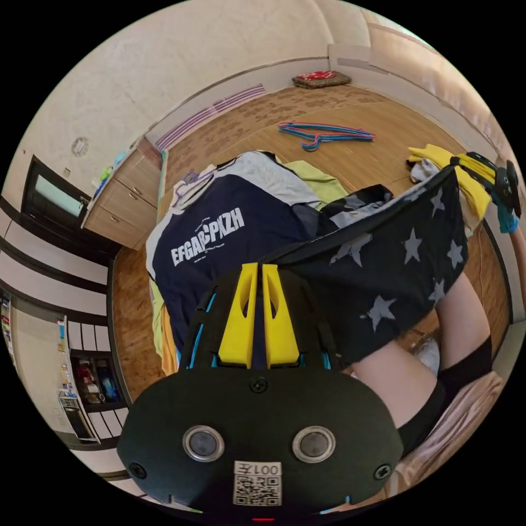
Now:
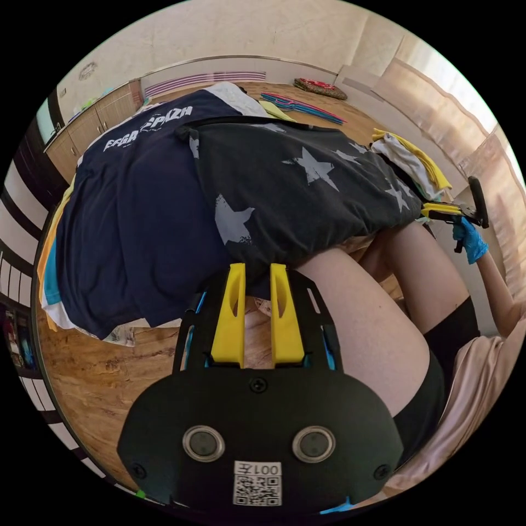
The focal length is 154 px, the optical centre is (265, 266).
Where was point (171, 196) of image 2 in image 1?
hidden
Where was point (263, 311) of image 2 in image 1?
hidden
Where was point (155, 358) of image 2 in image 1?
hidden
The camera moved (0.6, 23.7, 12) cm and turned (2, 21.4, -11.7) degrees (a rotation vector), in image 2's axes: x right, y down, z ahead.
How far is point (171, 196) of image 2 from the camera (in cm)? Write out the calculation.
Same point in image 1: hidden, so can't triangulate
Depth by eye ≈ 17.0 cm
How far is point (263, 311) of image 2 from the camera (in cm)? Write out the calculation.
Same point in image 1: hidden, so can't triangulate
Depth by eye ≈ 66.1 cm
